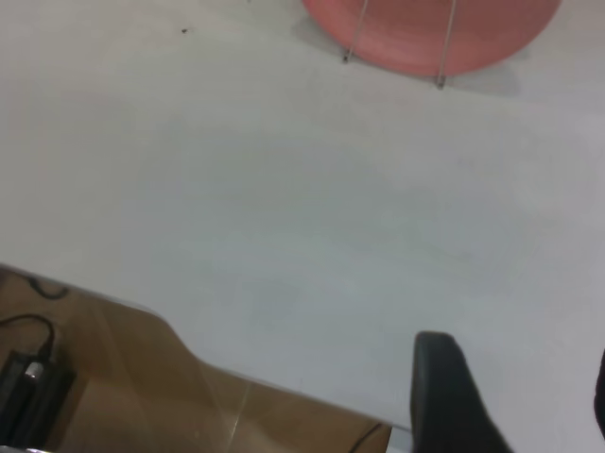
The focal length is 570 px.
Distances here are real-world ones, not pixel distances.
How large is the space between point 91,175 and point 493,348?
333 millimetres

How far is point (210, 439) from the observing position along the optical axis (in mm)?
1212

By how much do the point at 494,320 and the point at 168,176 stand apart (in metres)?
0.271

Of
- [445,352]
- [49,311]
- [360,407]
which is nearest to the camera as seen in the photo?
[445,352]

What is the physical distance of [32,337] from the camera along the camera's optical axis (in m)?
1.290

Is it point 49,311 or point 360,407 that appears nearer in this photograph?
point 360,407

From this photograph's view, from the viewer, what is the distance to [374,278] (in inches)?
16.86

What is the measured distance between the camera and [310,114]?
0.483 metres

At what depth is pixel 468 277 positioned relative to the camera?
1.407 ft

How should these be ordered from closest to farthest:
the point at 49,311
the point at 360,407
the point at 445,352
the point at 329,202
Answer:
the point at 445,352 < the point at 360,407 < the point at 329,202 < the point at 49,311

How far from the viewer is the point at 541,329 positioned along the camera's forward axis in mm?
414

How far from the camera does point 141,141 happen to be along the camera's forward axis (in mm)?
472

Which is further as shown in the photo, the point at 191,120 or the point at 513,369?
the point at 191,120

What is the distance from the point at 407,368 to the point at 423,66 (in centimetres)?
25.4

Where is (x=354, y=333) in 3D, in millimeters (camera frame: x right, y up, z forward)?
(40, -74, 412)

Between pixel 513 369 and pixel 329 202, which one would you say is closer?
pixel 513 369

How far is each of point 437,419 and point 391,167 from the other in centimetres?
38.6

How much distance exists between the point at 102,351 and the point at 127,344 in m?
0.054

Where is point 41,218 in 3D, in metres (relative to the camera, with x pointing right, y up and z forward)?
(-0.197, 0.010, 0.446)

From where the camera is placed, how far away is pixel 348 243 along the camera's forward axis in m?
0.439

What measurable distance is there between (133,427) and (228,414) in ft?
0.653

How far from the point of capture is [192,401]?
124.0 centimetres

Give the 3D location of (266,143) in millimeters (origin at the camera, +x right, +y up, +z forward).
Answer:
(-26, 72, 472)
